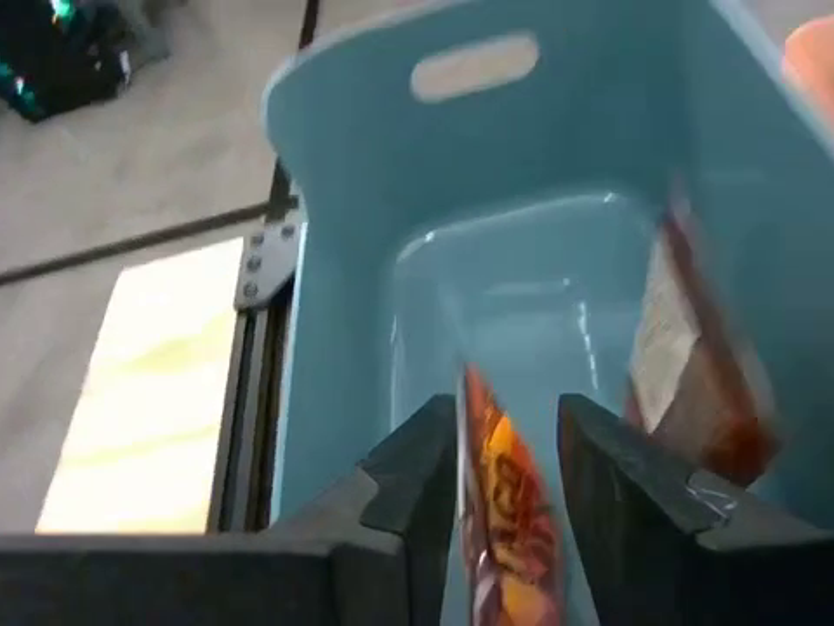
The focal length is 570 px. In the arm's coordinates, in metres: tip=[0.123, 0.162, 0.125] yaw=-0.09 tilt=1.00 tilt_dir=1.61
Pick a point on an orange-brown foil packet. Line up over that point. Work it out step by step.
Orange-brown foil packet: pixel (501, 505)
Spot straight below the gripper: (525, 470)
Offset right in the image ≈ -0.006 m
Offset up in the image ≈ -0.008 m
Image right, in the arm's axes = (cos(yaw), sin(yaw)) = (cos(-0.09), sin(-0.09)) = (0.996, -0.090)
Image up, in the arm's axes = (-sin(yaw), cos(yaw)) = (0.090, 0.996)
Move = offset right × image right + offset up × image up = -0.006 × (0.996, -0.090) + (-0.008) × (0.090, 0.996) = (-0.007, -0.007) m
New position = tip + move = (0.123, 0.162) + (-0.007, -0.007) = (0.116, 0.155) m
Distance to move = √((-0.007)² + (-0.007)²) = 0.010 m
Already lined up (within 0.02 m)? 0.010 < 0.02, so yes
